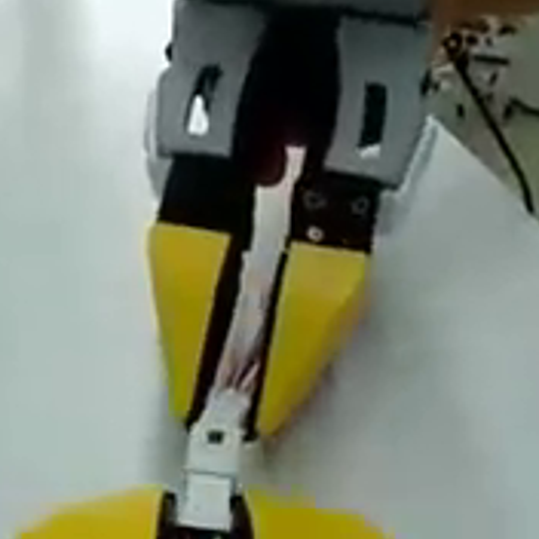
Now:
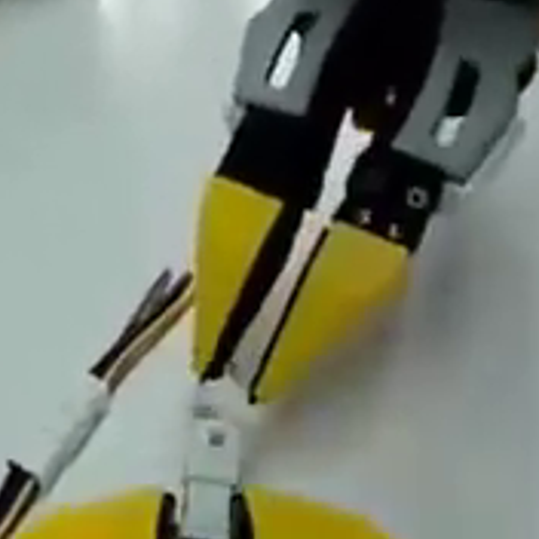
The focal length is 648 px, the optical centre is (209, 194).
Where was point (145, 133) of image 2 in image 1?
[27, 204]
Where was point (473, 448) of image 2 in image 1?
[440, 476]
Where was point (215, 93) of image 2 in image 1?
[90, 157]
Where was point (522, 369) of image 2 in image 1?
[464, 391]
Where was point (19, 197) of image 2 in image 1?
out of view
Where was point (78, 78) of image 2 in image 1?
out of view
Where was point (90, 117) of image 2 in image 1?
out of view
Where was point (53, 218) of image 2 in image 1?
out of view
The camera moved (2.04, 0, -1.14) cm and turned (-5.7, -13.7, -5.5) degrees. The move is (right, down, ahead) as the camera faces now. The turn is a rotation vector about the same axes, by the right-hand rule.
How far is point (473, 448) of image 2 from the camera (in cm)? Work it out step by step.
Same point in image 1: (440, 476)
Lens distortion: too large to triangulate
Estimated depth ≈ 15.7 cm
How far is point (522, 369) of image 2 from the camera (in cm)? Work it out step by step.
Same point in image 1: (464, 391)
Lens distortion: too large to triangulate
Estimated depth ≈ 18.2 cm
